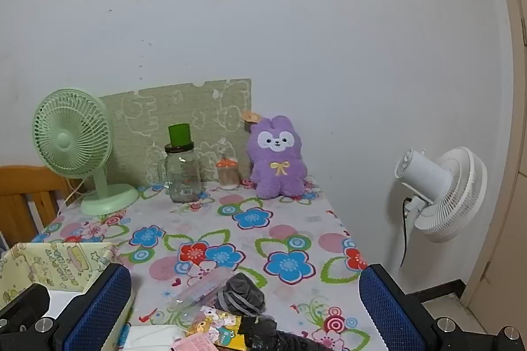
Q: With y growing downward, would a filter keeping objects whose y is greater than the y of the white fan at (448,187) keep the green fan at (71,121)?
A: No
Q: If this photo were flipped upside down, would the green fan at (71,121) appear below the white fan at (448,187)?
A: Yes
Q: To widen the gap between the white fan at (448,187) and the green fan at (71,121) by nudging only the green fan at (71,121), which side of the green fan at (71,121) do you touch, right or left, in the camera's view?
A: Right
Q: Told to pick the object farther left in the photo, which should the robot choose: the green fan at (71,121) or the purple plush?
A: The green fan
Q: Is pulling the purple plush to the left in the photo a way to move it away from the white fan at (448,187)?
A: Yes
